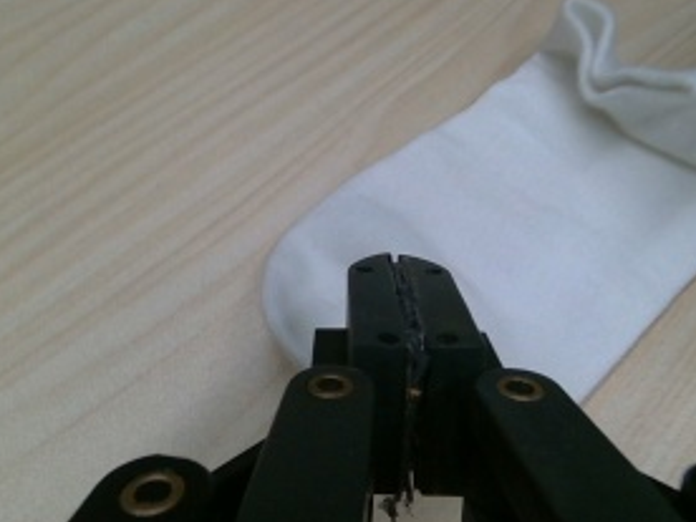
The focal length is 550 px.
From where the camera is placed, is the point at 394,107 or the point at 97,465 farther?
the point at 394,107

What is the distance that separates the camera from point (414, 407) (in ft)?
0.260

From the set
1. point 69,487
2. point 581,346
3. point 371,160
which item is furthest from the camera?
point 371,160

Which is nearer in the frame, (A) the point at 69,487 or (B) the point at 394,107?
(A) the point at 69,487

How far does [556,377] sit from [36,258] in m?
0.136

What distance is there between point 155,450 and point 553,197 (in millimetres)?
126

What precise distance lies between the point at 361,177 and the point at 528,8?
10.1 cm

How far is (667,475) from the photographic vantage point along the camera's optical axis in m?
0.122

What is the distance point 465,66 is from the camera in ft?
0.609

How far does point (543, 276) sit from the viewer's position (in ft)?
0.483

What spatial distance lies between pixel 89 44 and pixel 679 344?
0.654 feet

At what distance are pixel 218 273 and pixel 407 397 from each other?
0.078m

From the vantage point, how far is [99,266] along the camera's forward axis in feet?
0.467

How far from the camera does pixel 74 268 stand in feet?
0.465

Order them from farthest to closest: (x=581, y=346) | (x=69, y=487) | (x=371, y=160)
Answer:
(x=371, y=160)
(x=581, y=346)
(x=69, y=487)

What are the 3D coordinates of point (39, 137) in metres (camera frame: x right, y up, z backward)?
(-0.091, 0.037, -0.162)

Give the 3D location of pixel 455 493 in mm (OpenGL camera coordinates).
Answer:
(16, -34, -78)

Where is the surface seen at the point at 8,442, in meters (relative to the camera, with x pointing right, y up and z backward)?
(-0.076, -0.040, -0.120)

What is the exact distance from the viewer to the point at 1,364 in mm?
128

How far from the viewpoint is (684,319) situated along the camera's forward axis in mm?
143

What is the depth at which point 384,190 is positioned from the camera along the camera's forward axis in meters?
0.158

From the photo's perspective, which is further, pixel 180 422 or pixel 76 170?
pixel 76 170

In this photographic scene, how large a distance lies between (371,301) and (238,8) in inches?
5.78
